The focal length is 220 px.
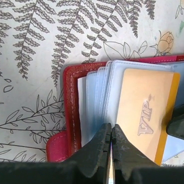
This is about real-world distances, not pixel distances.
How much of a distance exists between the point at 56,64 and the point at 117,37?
4.6 cm

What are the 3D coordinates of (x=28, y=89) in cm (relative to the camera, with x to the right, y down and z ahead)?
(-3.4, -0.1, 12.1)

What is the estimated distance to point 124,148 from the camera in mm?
95

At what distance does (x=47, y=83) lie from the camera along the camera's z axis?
126mm

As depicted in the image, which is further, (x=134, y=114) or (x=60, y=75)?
(x=134, y=114)

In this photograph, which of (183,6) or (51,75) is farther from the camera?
(183,6)

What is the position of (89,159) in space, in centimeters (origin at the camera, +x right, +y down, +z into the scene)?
(-0.1, 2.6, 8.3)

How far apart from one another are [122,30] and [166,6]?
0.044m

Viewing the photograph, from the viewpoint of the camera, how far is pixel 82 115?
0.138 metres

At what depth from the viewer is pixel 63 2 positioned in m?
0.118

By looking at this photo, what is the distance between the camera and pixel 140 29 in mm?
151

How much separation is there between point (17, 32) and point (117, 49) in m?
0.064

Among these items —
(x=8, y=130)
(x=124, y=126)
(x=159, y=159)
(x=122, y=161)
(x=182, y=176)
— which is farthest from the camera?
(x=159, y=159)

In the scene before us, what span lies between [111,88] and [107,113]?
18 millimetres

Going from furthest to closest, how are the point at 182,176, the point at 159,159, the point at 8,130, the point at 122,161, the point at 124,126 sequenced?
1. the point at 159,159
2. the point at 124,126
3. the point at 8,130
4. the point at 122,161
5. the point at 182,176

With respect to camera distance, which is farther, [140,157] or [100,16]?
[100,16]

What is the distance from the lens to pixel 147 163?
78mm

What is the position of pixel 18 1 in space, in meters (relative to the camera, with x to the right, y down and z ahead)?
(-0.034, -0.043, 0.107)

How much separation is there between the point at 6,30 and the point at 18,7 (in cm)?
1.2

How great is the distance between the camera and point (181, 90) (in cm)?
18.0

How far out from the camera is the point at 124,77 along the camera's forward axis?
0.472 feet

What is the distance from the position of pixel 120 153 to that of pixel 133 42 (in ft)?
0.290

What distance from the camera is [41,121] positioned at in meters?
0.130
